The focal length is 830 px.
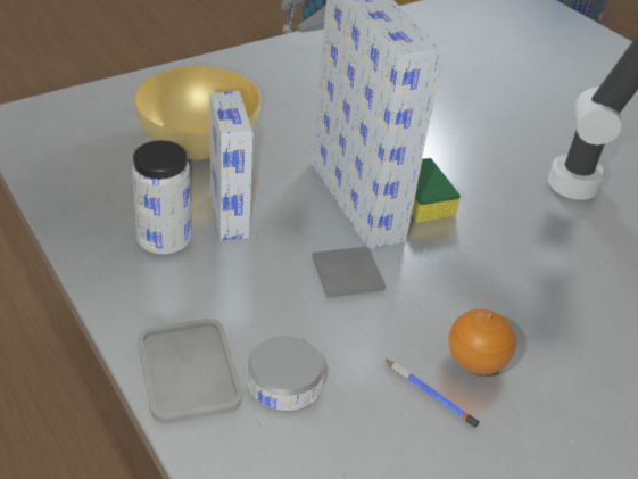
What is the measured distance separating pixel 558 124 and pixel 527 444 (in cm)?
65.2

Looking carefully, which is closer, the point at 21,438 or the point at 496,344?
the point at 496,344

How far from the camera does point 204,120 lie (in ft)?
4.261

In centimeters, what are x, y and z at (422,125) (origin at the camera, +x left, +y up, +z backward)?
(-12.4, 13.7, -100.2)

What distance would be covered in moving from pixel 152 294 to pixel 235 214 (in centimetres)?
15.2

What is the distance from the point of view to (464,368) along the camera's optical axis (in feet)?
3.117

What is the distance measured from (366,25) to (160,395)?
48.9cm

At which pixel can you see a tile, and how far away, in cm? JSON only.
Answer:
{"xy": [348, 271], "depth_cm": 106.6}

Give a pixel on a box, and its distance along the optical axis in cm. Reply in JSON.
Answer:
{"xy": [373, 107], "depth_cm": 100.9}

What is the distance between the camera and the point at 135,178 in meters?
0.997

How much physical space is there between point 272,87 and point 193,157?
0.273m

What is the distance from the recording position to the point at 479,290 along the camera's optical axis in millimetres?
1071

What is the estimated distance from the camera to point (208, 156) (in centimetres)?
119.6

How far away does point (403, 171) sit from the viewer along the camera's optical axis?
1.040 metres

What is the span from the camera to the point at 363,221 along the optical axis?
1108mm

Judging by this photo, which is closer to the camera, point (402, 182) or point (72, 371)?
point (402, 182)

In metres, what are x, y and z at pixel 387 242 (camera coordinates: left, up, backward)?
(-0.091, -0.004, -1.117)

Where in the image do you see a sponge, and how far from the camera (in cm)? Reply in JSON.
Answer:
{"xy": [433, 193], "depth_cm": 115.3}

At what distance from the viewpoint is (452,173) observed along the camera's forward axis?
1.257m

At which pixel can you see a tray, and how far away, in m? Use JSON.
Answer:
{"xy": [189, 371], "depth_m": 0.928}
